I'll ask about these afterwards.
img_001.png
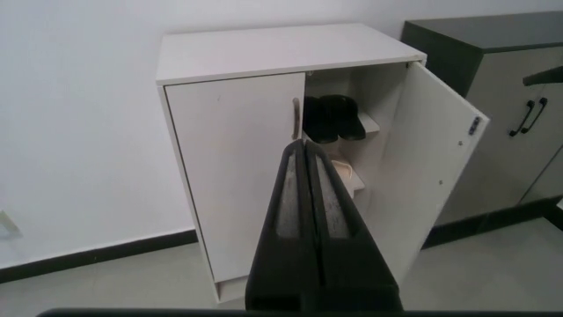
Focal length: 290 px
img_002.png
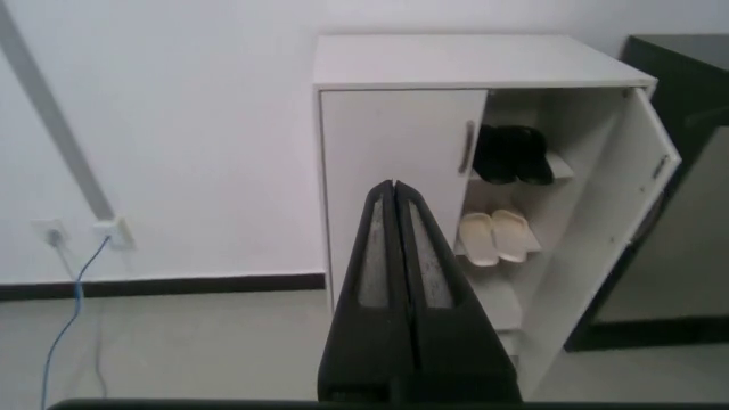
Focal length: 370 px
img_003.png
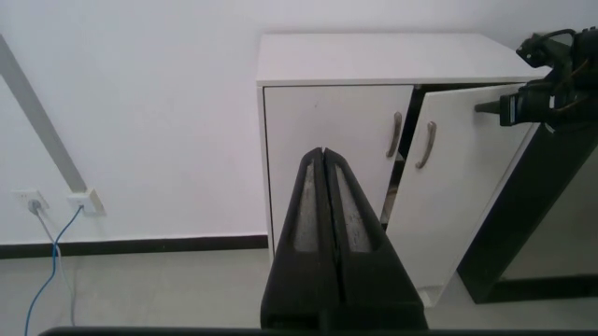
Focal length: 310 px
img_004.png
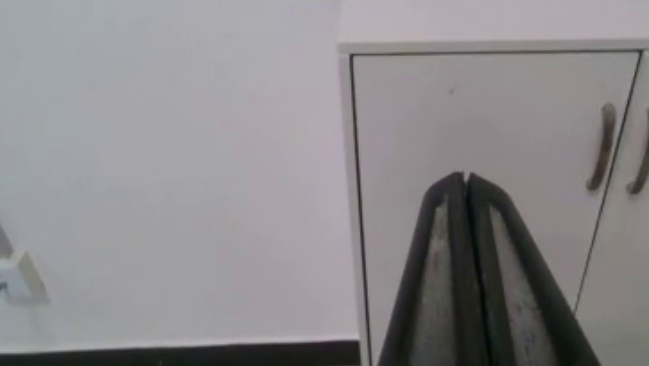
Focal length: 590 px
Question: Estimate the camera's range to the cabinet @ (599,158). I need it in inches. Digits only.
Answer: 17.0

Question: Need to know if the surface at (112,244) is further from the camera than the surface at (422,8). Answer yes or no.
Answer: Yes

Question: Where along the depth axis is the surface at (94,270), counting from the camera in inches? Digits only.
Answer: 33.6

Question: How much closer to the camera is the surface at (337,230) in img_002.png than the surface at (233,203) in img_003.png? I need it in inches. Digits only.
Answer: 10.8

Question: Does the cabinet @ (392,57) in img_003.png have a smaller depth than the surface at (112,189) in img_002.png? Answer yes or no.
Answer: Yes

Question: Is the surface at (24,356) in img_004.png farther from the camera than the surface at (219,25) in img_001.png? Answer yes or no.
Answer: Yes

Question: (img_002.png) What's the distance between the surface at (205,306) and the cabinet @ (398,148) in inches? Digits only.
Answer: 27.9

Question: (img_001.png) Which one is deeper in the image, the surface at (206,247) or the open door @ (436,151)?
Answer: surface at (206,247)

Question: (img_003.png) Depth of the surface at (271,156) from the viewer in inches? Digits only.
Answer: 18.0

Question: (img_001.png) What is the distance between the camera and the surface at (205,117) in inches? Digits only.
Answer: 16.6

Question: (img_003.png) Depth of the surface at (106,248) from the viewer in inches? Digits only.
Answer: 35.5

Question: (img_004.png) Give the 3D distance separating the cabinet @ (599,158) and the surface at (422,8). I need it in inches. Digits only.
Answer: 7.0

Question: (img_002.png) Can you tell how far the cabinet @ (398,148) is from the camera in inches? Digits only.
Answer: 19.2

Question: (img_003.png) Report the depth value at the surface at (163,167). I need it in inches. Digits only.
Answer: 29.4

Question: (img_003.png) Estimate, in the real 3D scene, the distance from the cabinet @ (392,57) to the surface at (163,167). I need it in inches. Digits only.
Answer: 22.5

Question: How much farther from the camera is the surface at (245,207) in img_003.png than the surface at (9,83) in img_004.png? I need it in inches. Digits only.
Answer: 5.8

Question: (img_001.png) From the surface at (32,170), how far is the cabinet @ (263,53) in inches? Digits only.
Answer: 23.4

